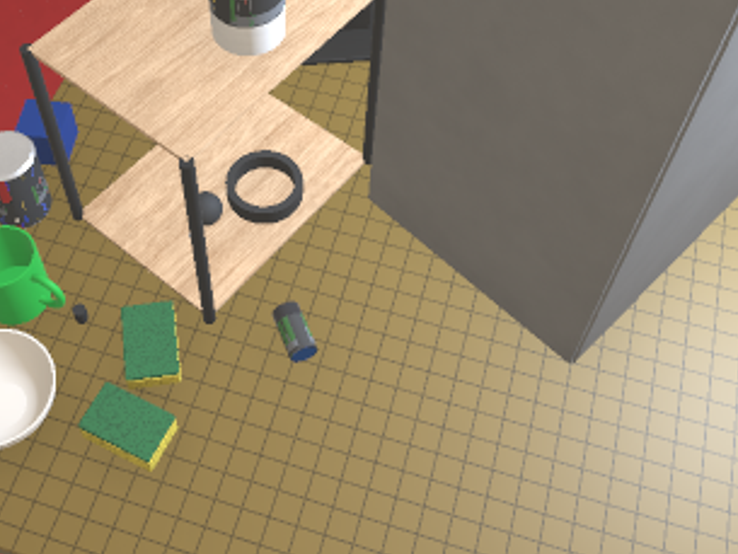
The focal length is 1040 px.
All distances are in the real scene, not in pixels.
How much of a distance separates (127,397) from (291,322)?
0.652 ft

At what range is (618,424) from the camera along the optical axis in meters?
1.17

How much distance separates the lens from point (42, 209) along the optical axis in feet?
4.08

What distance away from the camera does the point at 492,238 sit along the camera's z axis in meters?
1.15

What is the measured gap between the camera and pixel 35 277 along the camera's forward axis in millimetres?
1133

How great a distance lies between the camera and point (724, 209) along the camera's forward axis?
4.335 feet

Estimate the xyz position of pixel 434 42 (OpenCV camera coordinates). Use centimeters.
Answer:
(6.4, -22.7, 99.8)

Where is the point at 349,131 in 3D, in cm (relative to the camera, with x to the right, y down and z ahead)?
(-2.5, -19.1, 135.8)

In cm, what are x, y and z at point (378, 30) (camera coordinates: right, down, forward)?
(1.1, -26.9, 111.9)

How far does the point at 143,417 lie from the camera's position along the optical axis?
110.6 centimetres

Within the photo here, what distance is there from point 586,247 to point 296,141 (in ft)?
1.48

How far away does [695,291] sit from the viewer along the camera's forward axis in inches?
49.74

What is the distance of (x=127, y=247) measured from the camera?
4.073ft

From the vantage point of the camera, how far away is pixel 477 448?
3.766 ft
